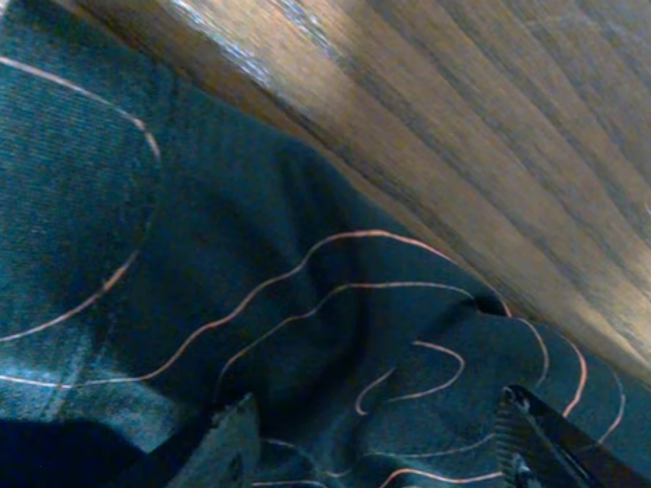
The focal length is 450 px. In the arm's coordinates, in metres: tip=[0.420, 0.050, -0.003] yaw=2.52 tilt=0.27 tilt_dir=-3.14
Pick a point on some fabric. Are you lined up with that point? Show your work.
Fabric: pixel (174, 275)
Spot straight below the gripper: (373, 410)
Gap right in the image ≈ -0.035 m
Gap up in the image ≈ 0.034 m
Image right, in the arm's axes = (cos(yaw), sin(yaw)) = (cos(2.52), sin(2.52)) = (-0.813, 0.582)
Image up, in the arm's axes = (-sin(yaw), cos(yaw)) = (-0.582, -0.813)
Move = gap right × image right + gap up × image up = -0.035 × (-0.813, 0.582) + 0.034 × (-0.582, -0.813) = (0.009, -0.048) m
New position = tip + move = (0.420, 0.050) + (0.009, -0.048) = (0.429, 0.002) m
Length of the move = √(0.009² + (-0.048)²) = 0.049 m
Lined up (within 0.02 m)? 0.049 ≥ 0.02, so no
